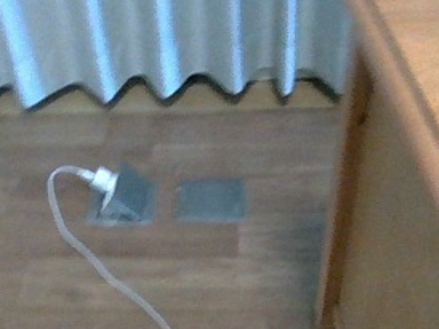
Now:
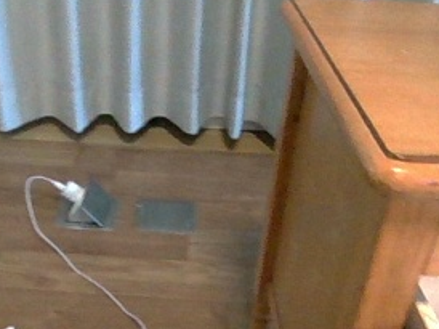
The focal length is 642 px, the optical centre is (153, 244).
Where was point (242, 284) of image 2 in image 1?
[302, 286]
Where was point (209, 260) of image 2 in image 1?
[262, 255]
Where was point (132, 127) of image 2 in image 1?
[167, 90]
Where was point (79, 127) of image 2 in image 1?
[107, 96]
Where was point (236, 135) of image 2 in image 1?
[288, 90]
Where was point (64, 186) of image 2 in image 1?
[93, 176]
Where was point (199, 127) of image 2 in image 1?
[244, 83]
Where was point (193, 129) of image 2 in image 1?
[237, 86]
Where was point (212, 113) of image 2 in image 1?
[258, 65]
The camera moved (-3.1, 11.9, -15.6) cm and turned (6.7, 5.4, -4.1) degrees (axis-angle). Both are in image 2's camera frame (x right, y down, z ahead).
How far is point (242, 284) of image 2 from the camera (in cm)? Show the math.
Same point in image 1: (302, 286)
Lens distortion: small
With the camera's turn undone = (302, 286) rotated by (-6.7, -5.4, 4.1) degrees = (235, 369)
Shift in y = 369 − 284 = 85 px
Pixels from centre = 369 − 244 = 125 px
Depth = (focal length × move down − pixels from centre × move ahead) / shift = (642 × 11.9 − 125 × (-15.6)) / 85 = (7639.8 − (-1950)) / 85 = 9589.8 / 85 = 112.8 cm
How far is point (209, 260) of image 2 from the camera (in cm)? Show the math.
Same point in image 1: (262, 255)
Lens distortion: small
With the camera's turn undone = (262, 255) rotated by (-6.7, -5.4, 4.1) degrees = (198, 336)
Shift in y = 336 − 260 = 76 px
Pixels from centre = 336 − 244 = 92 px
Depth = (focal length × move down − pixels from centre × move ahead) / shift = (642 × 11.9 − 92 × (-15.6)) / 76 = (7639.8 − (-1435.2)) / 76 = 9075 / 76 = 119.4 cm
